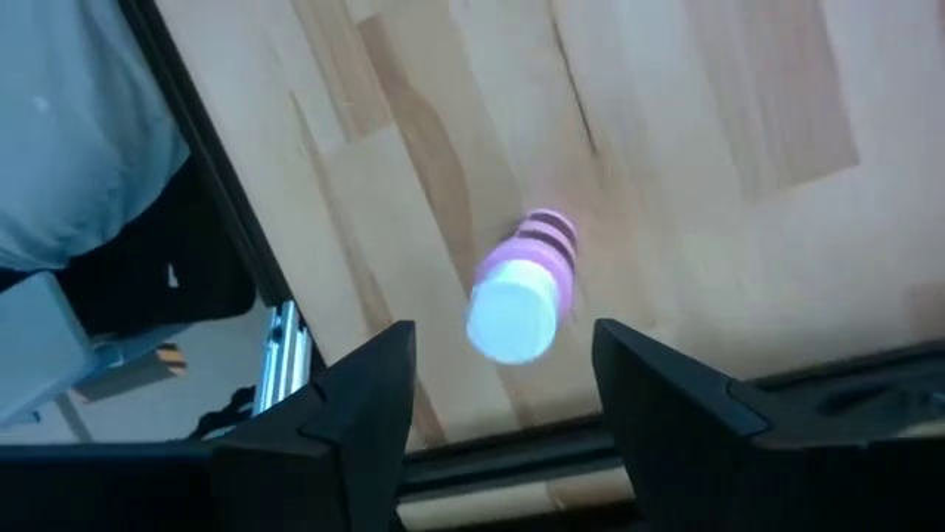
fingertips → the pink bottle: 3.0 cm
